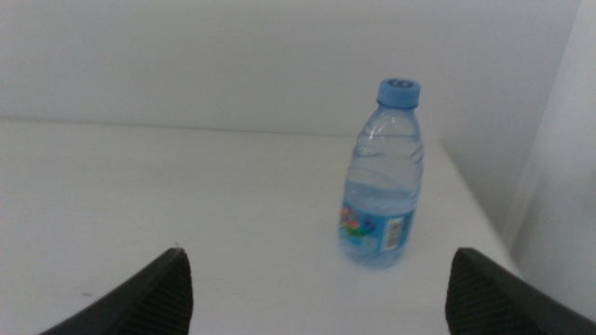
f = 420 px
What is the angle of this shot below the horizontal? 27°.
